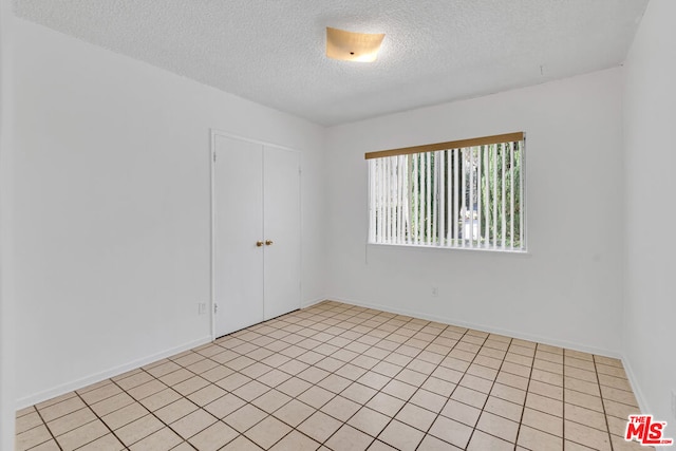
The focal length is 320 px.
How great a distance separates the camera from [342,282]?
469 cm

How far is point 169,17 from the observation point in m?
2.15

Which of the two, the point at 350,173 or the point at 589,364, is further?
the point at 350,173

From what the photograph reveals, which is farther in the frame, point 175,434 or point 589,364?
point 589,364

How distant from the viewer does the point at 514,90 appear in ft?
10.8

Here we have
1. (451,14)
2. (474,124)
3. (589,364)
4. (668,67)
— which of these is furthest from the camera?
(474,124)

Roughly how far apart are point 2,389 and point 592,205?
12.5ft

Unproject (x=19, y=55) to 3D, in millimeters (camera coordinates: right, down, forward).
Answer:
(-2113, -1128, 2156)

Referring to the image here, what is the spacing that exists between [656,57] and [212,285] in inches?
149

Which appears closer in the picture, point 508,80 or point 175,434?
point 175,434

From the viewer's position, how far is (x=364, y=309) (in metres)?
4.36

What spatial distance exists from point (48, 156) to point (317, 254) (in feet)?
10.3

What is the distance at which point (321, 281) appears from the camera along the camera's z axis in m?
4.80

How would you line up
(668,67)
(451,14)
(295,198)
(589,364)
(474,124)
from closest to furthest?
(668,67) → (451,14) → (589,364) → (474,124) → (295,198)

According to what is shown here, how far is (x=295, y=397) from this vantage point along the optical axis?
2295mm

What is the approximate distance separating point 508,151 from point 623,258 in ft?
4.52

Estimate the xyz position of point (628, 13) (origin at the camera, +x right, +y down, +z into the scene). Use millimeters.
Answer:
(1868, -1363, 2086)

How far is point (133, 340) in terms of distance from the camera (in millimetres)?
2715

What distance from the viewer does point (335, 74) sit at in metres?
3.01

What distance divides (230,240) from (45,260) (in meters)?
1.53

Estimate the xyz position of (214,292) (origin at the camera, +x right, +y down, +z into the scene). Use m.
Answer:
(-1.27, 0.69, 3.35)

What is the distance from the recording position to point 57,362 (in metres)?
2.32

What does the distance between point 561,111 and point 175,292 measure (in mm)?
3987
